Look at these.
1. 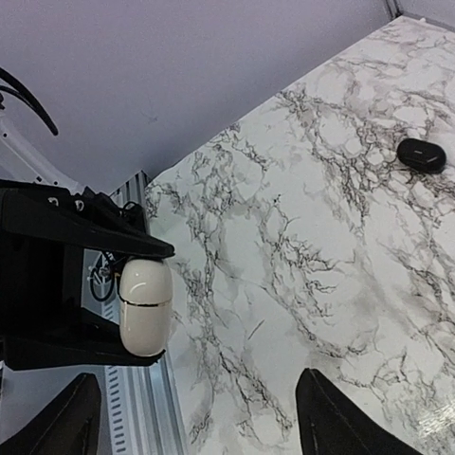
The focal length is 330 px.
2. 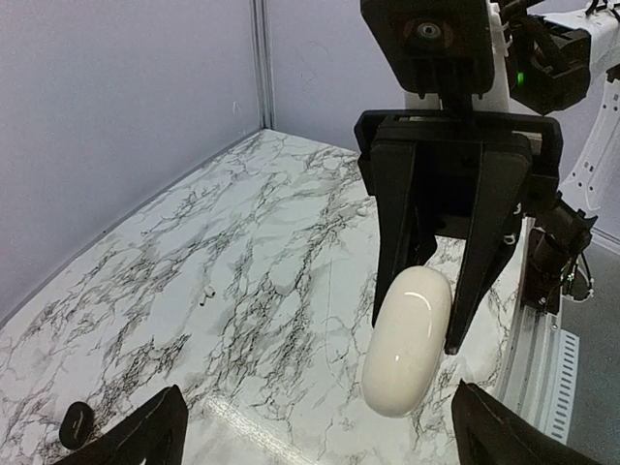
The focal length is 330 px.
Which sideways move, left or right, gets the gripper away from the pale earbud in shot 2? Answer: left
